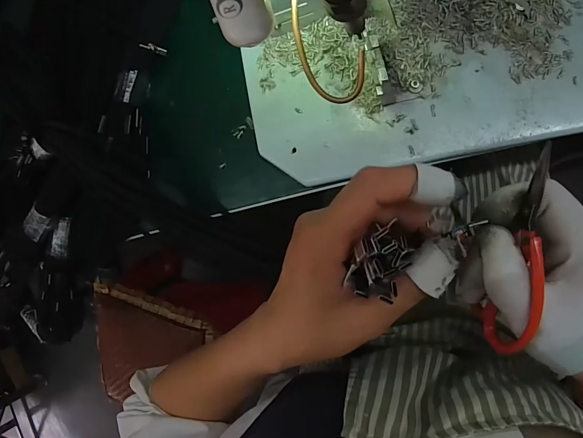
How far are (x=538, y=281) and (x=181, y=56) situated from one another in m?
0.349

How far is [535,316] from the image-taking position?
152 millimetres

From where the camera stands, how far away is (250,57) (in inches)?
12.57

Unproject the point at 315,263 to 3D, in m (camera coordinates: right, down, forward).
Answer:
(0.011, 0.021, 0.179)

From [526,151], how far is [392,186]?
0.365m

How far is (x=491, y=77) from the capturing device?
10.04 inches

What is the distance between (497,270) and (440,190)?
0.047 m

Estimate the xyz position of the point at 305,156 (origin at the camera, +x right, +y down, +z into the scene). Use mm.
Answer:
(11, -51, 312)

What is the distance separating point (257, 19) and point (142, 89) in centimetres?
25.5

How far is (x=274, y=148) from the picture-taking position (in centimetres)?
31.9

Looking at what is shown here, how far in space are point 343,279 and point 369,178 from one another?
52mm

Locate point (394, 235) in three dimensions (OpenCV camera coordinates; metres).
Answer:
(0.052, 0.008, 0.189)

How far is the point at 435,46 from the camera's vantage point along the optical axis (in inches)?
10.46

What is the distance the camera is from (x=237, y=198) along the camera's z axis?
1.151 ft

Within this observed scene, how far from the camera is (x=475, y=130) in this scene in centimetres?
26.3

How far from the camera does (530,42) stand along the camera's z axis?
0.237 metres

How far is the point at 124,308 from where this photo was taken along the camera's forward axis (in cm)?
73.8
